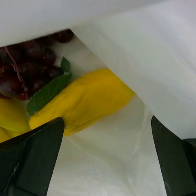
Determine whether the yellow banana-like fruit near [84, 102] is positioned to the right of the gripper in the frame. No.
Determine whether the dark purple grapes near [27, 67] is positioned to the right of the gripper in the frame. No.
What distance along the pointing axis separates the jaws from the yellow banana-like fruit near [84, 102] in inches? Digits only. 0.5
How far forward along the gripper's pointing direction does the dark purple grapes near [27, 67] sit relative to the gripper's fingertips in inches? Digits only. 1.8
